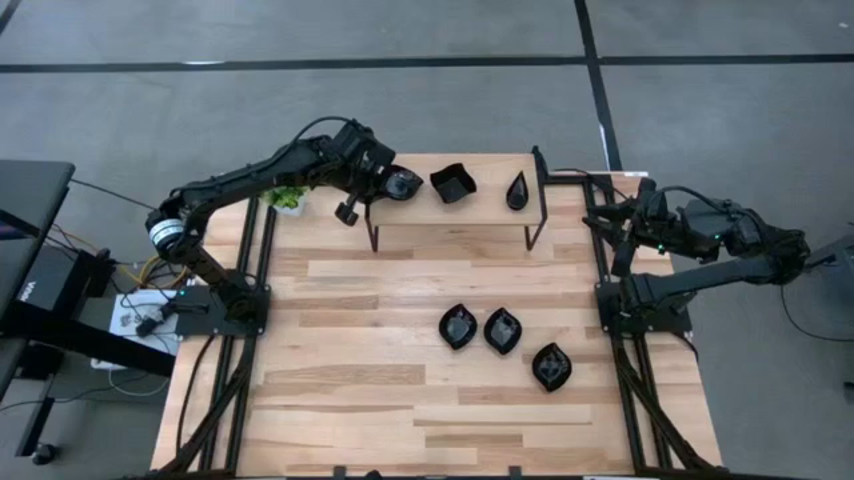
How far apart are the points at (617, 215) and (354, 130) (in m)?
0.498
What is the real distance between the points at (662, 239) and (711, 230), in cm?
9.7
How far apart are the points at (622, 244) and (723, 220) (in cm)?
14.2
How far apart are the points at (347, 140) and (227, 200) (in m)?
0.231
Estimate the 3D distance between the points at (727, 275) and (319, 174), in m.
0.824
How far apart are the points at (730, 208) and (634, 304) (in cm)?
34.2
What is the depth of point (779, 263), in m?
0.813
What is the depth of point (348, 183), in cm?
84.0
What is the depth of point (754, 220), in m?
0.660
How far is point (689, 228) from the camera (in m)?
0.631
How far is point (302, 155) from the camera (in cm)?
73.9
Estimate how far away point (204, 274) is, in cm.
80.6
